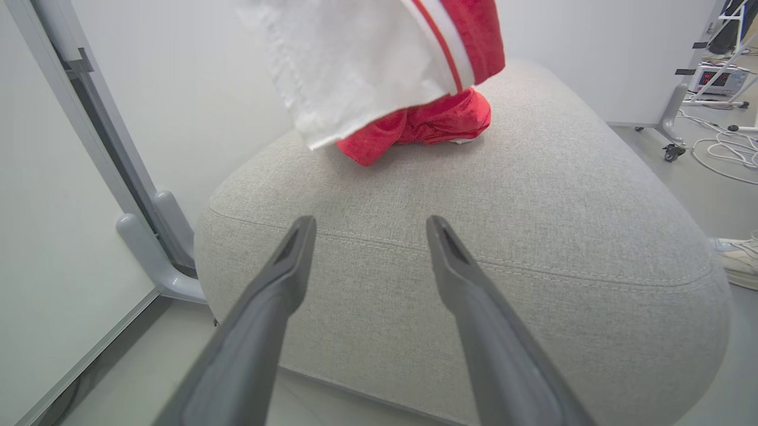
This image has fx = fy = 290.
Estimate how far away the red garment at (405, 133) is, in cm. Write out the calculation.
Real size ≈ 17.0 cm
Edges: (344, 153), (490, 107)
Size in pixels = √((490 − 344)² + (153 − 107)²) = 153 px
Depth = focal length × real size / size in pixels = 290 × 17.0 / 153 = 32.2 cm
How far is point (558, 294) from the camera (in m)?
0.216
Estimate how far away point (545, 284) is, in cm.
21.9
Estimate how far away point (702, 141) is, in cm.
114.4
